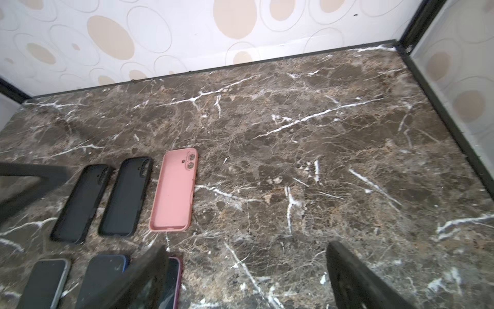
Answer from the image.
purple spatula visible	No.
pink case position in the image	175,189
